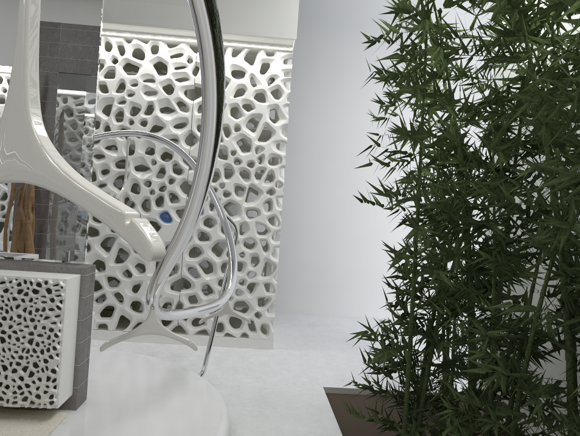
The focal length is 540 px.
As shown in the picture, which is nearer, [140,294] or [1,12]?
[1,12]

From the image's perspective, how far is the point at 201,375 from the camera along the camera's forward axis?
434 cm

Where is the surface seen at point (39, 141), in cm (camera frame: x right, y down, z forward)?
(-28, -8, 60)

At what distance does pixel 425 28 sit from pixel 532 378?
2065mm

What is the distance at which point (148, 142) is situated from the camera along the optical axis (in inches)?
219

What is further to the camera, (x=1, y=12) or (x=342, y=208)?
(x=342, y=208)

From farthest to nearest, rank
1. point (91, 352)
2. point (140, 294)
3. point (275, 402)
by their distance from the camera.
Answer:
point (140, 294)
point (91, 352)
point (275, 402)

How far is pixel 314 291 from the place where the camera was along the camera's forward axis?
26.1 ft

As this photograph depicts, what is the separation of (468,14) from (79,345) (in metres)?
7.33

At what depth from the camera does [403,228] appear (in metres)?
8.03

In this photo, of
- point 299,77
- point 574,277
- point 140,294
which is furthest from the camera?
point 299,77

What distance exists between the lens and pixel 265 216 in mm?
5631

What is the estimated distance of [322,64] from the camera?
26.1ft

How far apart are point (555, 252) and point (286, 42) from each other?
4045 mm

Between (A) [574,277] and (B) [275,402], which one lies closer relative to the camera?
(A) [574,277]

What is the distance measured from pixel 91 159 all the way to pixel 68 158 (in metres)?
0.14

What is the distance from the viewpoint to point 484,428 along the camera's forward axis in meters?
2.34

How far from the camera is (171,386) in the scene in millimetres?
3762

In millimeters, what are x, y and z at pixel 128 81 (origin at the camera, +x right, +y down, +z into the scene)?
(-1657, -1401, 5535)

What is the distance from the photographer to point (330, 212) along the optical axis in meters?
7.96

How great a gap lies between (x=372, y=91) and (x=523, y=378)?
626 centimetres

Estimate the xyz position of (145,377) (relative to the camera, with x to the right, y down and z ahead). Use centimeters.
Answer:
(-105, 116, 393)

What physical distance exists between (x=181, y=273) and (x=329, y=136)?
3.42 metres
